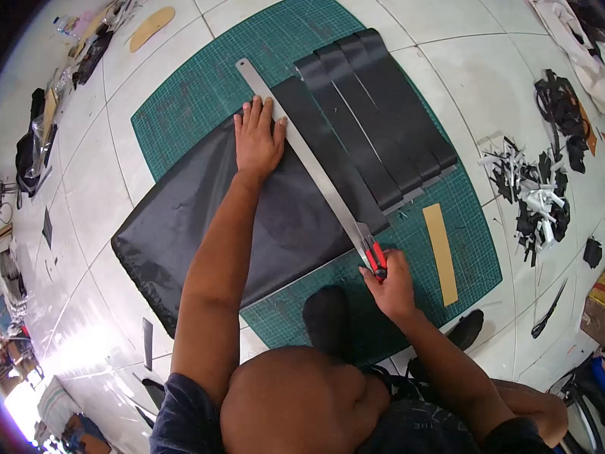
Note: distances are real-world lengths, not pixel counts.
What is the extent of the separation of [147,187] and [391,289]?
22.50 inches

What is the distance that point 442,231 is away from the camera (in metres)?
0.421

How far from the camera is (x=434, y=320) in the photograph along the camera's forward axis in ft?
1.490

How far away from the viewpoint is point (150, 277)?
493 millimetres

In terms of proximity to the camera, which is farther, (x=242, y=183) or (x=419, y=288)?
(x=419, y=288)

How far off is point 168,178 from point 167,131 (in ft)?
0.386

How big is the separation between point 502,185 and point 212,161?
25.70 inches

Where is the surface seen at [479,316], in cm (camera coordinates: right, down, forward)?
(44.7, 22.8, 43.4)

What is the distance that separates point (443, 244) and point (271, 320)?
0.417 meters

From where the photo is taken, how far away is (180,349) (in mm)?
198

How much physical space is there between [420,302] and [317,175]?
356 mm

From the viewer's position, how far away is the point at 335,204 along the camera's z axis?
42.5 centimetres

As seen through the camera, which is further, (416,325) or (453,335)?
(453,335)

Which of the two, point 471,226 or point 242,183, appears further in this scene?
point 471,226

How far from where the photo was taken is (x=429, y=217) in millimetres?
420

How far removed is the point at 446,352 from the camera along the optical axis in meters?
0.293

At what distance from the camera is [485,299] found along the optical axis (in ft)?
1.424

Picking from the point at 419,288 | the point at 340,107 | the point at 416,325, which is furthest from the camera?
the point at 419,288

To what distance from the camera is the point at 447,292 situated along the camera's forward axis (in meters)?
0.438

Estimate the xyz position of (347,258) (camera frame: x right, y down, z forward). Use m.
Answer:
(0.089, 0.063, 0.456)

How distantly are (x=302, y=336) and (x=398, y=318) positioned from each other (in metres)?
0.232

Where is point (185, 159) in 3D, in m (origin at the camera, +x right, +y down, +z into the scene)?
(-0.258, -0.148, 0.449)

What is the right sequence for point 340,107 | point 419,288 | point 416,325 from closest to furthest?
point 416,325 → point 340,107 → point 419,288
